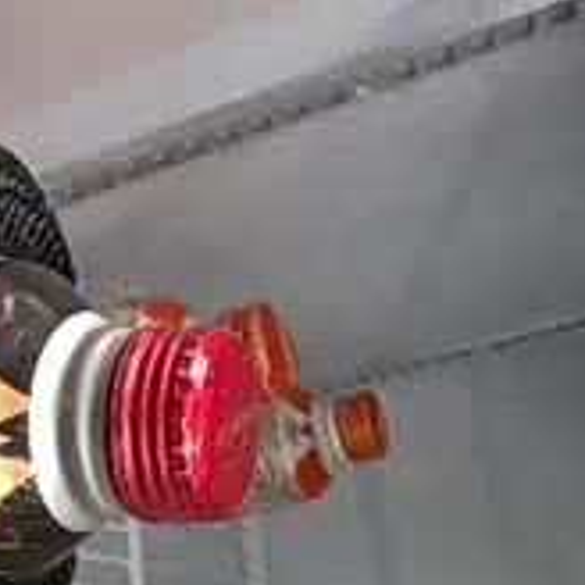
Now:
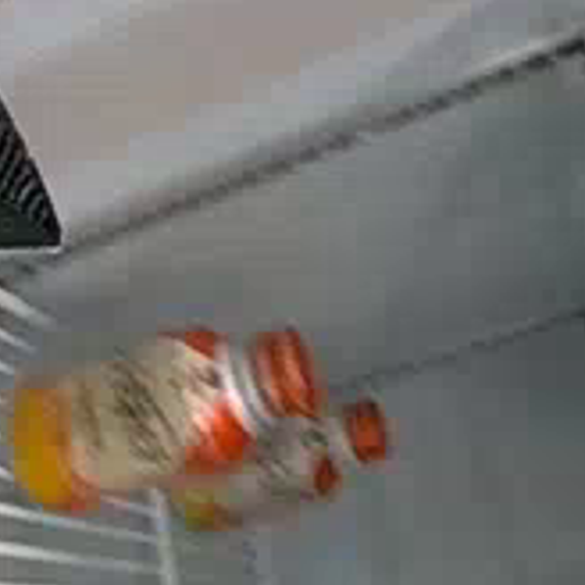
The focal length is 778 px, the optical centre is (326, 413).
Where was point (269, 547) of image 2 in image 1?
[256, 543]
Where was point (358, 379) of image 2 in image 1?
[364, 374]
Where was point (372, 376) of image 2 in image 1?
[380, 371]
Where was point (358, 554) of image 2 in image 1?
[353, 559]
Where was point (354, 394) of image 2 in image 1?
[356, 386]
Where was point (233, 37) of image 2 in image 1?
out of view
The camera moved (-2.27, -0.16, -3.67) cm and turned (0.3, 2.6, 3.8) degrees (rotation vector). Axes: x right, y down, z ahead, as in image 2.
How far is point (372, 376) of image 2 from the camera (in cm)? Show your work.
Match in image 1: (380, 371)
Lens distortion: small
Without the rotation = (380, 371) rotated by (-0.3, -2.6, -3.8) degrees = (342, 373)
Disparity in x = 342 − 372 = -30 px
Pixels from centre = 342 − 326 = 16 px
Depth = (focal length × move right − pixels from centre × move ahead) / disparity = (778 × (-2.27) − 16 × (-3.67)) / (-30) = (-1766.06 − (-58.72)) / (-30) = -1707.34 / (-30) = 56.9 cm
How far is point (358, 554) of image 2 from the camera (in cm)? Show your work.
Match in image 1: (353, 559)
Lens distortion: small
Without the rotation = (353, 559) rotated by (-0.3, -2.6, -3.8) degrees = (327, 562)
Disparity in x = 327 − 358 = -31 px
Pixels from centre = 327 − 326 = 1 px
Depth = (focal length × move right − pixels from centre × move ahead) / disparity = (778 × (-2.27) − 1 × (-3.67)) / (-31) = (-1766.06 − (-3.67)) / (-31) = -1762.39 / (-31) = 56.9 cm
